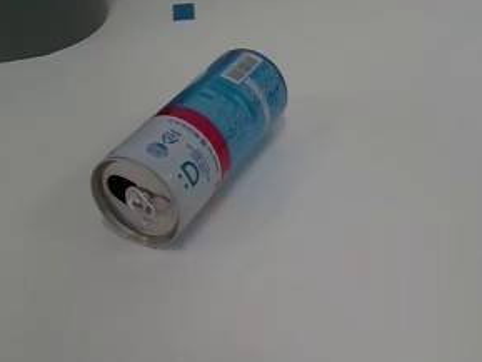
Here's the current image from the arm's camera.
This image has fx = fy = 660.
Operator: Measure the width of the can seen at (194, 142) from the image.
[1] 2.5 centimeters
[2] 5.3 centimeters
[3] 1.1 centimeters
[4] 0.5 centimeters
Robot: 2
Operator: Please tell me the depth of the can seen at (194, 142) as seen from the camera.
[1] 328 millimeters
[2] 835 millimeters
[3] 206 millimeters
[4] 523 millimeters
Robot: 1
